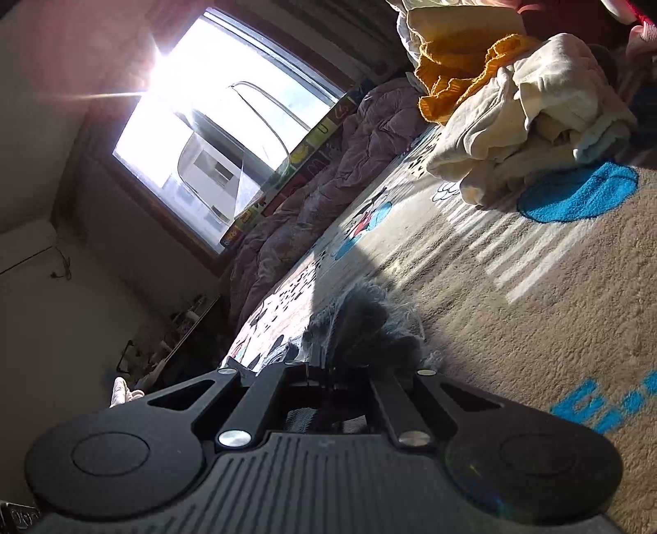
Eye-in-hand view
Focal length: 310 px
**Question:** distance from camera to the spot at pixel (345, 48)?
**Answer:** 136 cm

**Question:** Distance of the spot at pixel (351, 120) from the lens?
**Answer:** 146 cm

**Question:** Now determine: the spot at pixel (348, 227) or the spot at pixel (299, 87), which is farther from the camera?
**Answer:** The spot at pixel (299, 87)

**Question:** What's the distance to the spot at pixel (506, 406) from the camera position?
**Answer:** 6 cm

